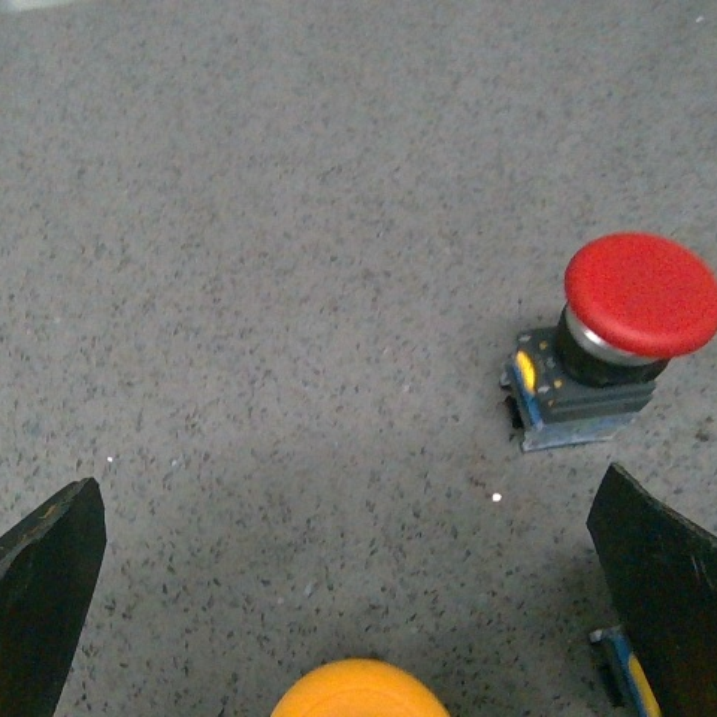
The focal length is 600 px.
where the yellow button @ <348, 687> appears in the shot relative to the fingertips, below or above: Below.
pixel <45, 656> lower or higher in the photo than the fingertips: Lower.
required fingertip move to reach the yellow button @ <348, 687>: 0.3 centimetres to the right, 3.9 centimetres down, 1.1 centimetres back.
